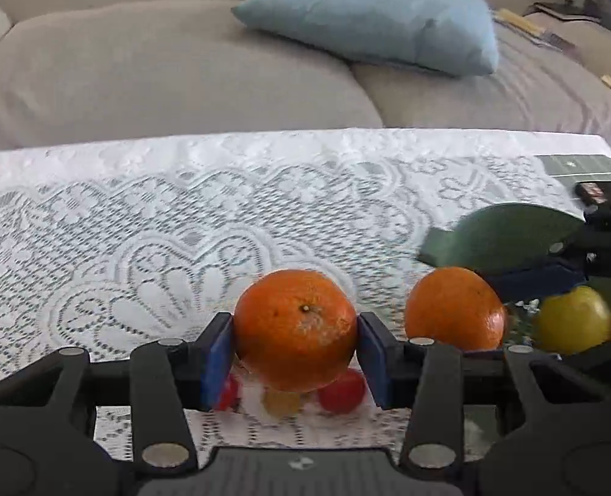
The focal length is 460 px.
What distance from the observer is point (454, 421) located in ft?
0.236

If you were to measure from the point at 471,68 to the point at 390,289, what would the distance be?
1.551 feet

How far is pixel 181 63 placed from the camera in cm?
62.7

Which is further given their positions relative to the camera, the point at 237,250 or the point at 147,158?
the point at 147,158

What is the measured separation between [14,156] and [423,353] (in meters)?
0.514

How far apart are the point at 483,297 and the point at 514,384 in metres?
0.106

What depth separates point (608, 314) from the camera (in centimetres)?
28.2

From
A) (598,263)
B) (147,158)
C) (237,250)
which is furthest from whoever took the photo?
(147,158)

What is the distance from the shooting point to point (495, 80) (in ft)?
2.383

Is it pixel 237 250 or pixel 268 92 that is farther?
pixel 268 92

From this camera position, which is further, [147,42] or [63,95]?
[147,42]

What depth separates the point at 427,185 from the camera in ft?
1.571

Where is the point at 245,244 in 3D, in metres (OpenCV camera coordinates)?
(-0.051, -0.002, 0.384)

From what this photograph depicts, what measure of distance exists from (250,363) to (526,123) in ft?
2.253

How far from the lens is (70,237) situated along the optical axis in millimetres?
366

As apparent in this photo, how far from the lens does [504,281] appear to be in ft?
0.643

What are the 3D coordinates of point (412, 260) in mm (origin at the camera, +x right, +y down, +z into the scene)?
(93, 12, 392)

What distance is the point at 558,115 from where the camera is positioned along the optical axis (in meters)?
0.703

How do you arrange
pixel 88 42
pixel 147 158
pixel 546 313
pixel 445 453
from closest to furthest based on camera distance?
pixel 445 453, pixel 546 313, pixel 147 158, pixel 88 42

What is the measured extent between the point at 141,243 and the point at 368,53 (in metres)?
0.518

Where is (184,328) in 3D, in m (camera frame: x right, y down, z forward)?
(-0.086, 0.059, 0.314)

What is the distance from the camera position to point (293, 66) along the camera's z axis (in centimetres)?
66.4

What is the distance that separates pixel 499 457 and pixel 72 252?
37.4 cm
